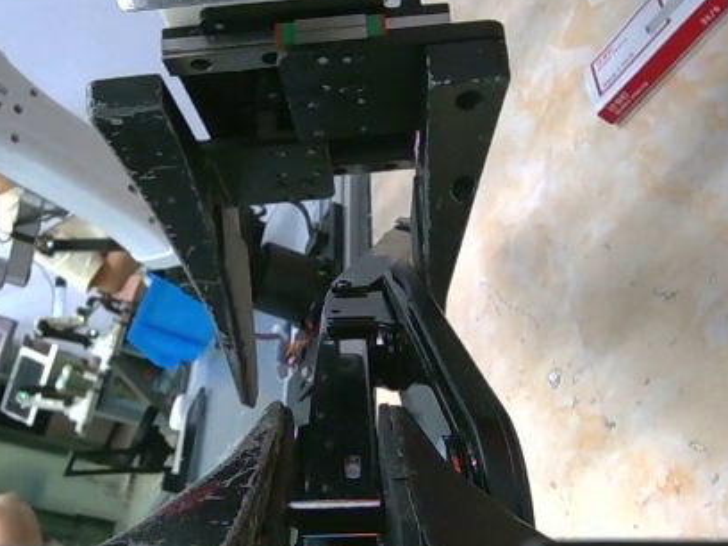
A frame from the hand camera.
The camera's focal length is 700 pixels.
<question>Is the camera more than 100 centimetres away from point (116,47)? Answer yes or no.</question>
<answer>No</answer>
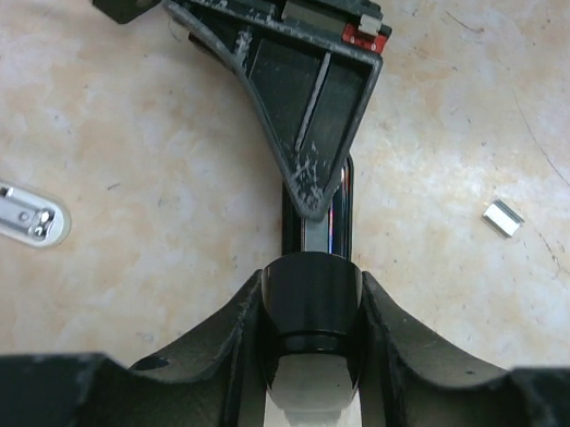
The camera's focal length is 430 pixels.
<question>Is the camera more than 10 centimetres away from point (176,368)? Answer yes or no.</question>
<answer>No</answer>
